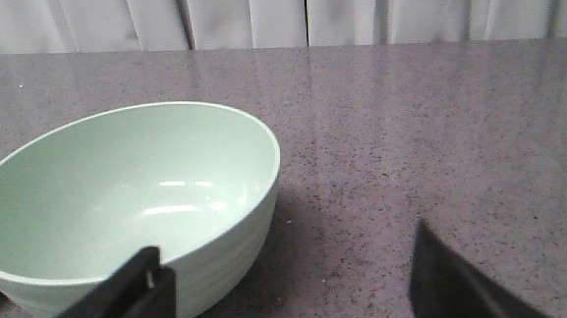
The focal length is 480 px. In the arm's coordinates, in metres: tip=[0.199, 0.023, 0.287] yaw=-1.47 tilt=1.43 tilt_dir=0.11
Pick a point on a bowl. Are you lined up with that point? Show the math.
Bowl: at (172, 176)
Spot straight below the gripper: below the picture
Gap right in the picture: about -0.111 m
Gap up in the picture: about 0.264 m
Picture right, in the arm's axes = (cos(yaw), sin(yaw)) = (cos(-1.47), sin(-1.47)) = (0.101, -0.995)
Picture up, in the arm's axes = (-sin(yaw), cos(yaw)) = (0.995, 0.101)
Move = gap right * picture right + gap up * picture up = -0.111 * (0.101, -0.995) + 0.264 * (0.995, 0.101) = (0.251, 0.137) m
Target = tip + move = (0.199, 0.023) + (0.251, 0.137) = (0.450, 0.160) m
Length of the move = sqrt(0.251^2 + 0.137^2) = 0.286 m
Lined up (within 0.02 m)? 0.286 >= 0.02, so no
